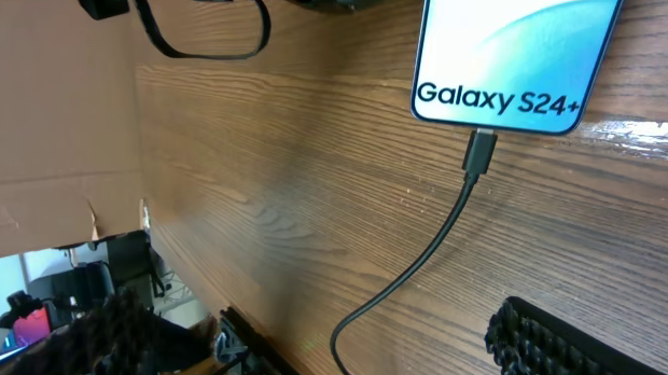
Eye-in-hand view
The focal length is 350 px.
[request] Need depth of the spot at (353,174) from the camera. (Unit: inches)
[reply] About 12.7 inches.
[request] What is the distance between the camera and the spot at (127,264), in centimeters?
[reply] About 335.4 centimeters.
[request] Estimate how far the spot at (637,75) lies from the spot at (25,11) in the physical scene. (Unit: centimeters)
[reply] About 87.1 centimeters.
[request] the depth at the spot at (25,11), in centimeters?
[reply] About 61.4 centimeters.
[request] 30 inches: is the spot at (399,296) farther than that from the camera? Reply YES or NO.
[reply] NO.
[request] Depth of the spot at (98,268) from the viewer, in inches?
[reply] About 127.5 inches.
